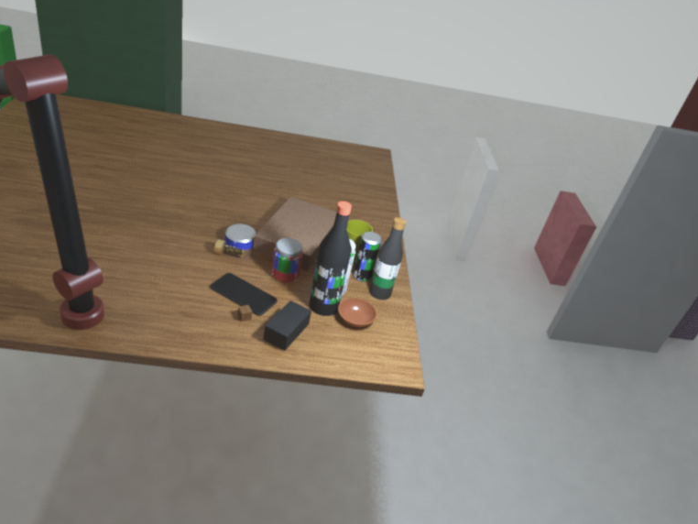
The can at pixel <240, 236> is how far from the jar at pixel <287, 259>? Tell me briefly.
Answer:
That's roughly 0.19 m.
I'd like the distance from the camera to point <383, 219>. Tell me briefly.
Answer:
Around 1.84 m.
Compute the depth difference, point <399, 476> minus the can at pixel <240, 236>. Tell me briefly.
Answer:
Point <399, 476> is 0.63 m farther back.
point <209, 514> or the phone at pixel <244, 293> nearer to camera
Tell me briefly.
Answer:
Pretty sure it's the phone at pixel <244, 293>.
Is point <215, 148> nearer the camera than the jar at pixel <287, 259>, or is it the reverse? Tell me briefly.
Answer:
The jar at pixel <287, 259>, it seems.
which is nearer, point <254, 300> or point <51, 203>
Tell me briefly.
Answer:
I'd say point <51, 203>.
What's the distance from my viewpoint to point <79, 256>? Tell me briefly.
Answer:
1.17 m or so.
